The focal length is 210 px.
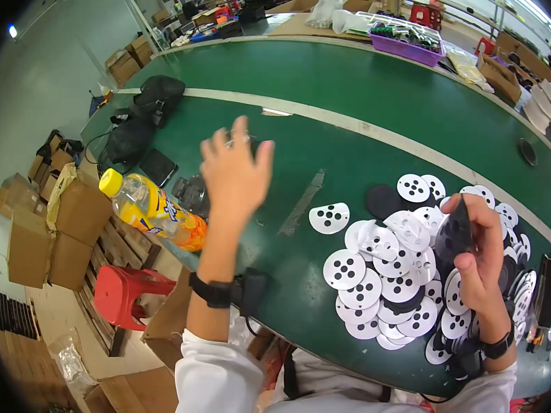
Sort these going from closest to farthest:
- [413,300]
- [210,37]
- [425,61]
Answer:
[413,300] → [425,61] → [210,37]

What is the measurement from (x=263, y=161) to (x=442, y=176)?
335 millimetres

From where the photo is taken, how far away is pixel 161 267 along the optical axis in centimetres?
120.1

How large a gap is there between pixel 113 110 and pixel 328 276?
83.5cm

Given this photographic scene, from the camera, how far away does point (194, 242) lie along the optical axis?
0.338m

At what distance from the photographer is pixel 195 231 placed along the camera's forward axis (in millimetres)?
330

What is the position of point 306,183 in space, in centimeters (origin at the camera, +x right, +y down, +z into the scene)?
(5.5, -4.1, 37.0)

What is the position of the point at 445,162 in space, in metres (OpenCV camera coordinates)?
(0.339, -0.088, 0.318)

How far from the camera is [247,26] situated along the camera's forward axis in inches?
35.80

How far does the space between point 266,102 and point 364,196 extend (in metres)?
0.339

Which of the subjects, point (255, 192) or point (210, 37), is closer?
point (255, 192)

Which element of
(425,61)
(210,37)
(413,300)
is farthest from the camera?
(210,37)

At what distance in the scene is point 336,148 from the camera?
389 millimetres

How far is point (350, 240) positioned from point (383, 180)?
124 mm

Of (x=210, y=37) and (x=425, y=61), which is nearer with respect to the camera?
(x=425, y=61)

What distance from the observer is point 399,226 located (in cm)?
28.4

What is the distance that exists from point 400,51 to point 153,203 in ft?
2.565

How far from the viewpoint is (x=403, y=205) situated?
30.3 cm

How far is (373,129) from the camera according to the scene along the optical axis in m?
0.388

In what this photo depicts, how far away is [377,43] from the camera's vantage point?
48.5 cm

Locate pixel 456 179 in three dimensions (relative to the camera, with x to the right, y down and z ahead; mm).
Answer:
(355, -52, 302)

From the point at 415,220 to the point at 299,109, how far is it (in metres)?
0.344
